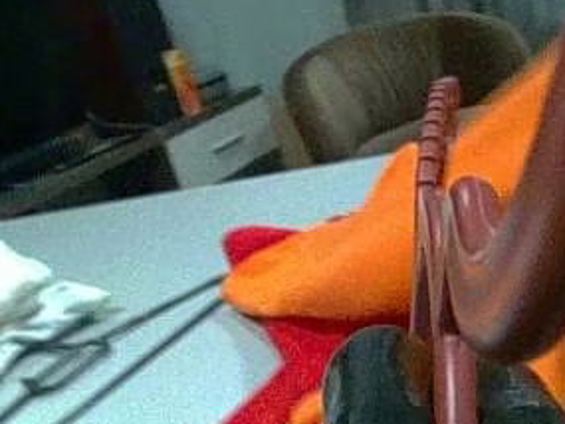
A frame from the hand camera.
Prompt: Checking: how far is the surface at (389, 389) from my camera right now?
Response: 75 mm

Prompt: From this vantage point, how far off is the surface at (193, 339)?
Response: 623 mm

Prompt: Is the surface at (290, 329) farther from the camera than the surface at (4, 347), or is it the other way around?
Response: The surface at (4, 347)

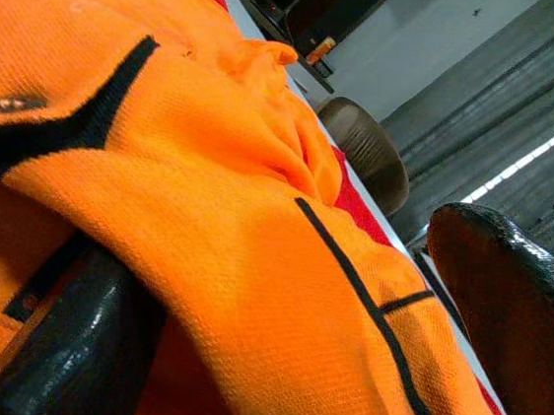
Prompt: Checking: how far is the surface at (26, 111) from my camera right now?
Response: 77 mm

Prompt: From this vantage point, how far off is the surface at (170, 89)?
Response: 105 mm

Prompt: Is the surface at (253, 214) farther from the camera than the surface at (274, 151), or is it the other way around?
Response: The surface at (274, 151)

